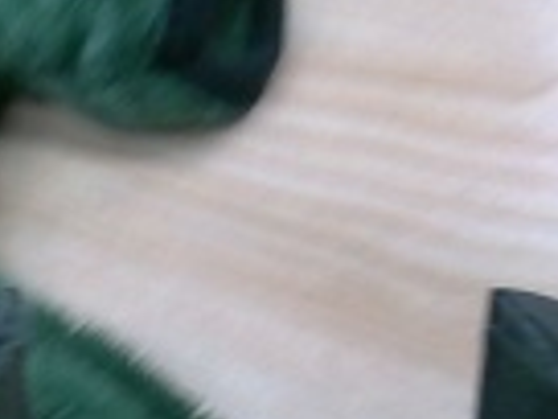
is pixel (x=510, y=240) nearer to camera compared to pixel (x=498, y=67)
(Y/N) Y.
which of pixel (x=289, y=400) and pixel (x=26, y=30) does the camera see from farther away Pixel (x=26, y=30).
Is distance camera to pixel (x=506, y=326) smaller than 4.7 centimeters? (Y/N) N.
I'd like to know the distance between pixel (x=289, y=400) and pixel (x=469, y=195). 5.9 centimeters.
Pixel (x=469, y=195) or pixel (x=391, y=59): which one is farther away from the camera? Pixel (x=391, y=59).
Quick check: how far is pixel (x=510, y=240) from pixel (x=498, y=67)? 5.0 centimeters.
